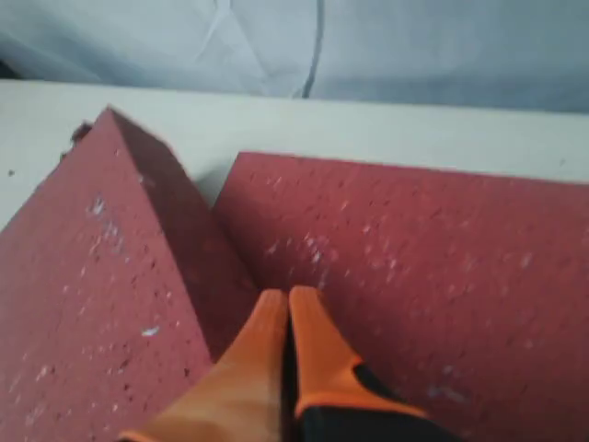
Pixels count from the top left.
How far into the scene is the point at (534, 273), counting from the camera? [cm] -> The camera is 18 cm from the point at (534, 273).
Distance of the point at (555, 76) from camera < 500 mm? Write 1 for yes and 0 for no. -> 1
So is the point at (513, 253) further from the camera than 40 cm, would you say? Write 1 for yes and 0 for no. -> 0
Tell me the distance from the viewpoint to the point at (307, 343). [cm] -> Maybe 9 cm.
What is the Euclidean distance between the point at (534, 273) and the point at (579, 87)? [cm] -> approx 17 cm
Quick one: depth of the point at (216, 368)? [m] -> I'd estimate 0.08 m.
